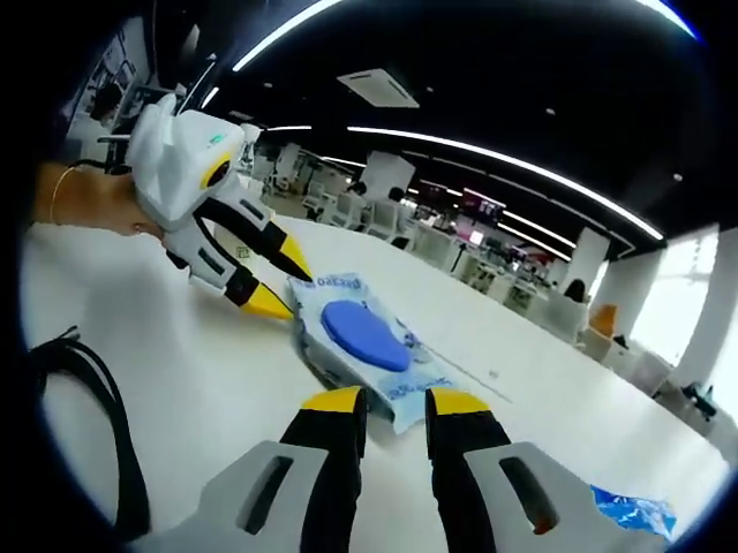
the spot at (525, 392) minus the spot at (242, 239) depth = 0.07 m
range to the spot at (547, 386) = 0.32 m
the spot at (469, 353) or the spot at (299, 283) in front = The spot at (299, 283)
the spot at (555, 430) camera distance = 0.20 m
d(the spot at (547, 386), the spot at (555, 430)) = 0.13 m
